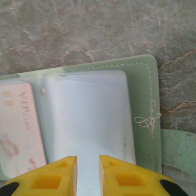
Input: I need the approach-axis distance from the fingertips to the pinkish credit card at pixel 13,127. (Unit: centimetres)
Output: roughly 4.3 centimetres
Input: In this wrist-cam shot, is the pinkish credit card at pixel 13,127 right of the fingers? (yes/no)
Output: no
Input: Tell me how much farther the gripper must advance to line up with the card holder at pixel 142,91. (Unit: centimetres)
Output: roughly 1.3 centimetres
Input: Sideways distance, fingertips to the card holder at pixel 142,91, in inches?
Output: right: 1.2 inches
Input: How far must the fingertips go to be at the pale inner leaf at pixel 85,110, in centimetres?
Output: roughly 3.0 centimetres
